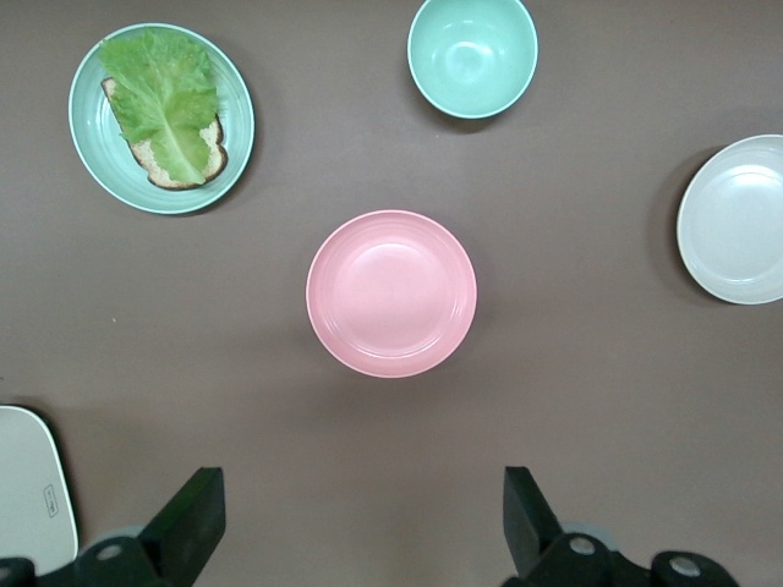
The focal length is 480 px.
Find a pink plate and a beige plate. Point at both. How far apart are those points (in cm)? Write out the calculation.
Pink plate: at (392, 294), depth ≈ 57.0 cm
Beige plate: at (738, 220), depth ≈ 56.1 cm
Offset across the image ≈ 42.3 cm
Depth offset = 57.0 − 56.1 = 0.9 cm
Straight-line distance = √(offset across the image² + depth offset²) = √(42.3² + 0.9²) = 42.3 cm
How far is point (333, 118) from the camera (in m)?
0.541
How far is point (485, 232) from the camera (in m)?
0.567
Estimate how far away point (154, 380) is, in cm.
58.5
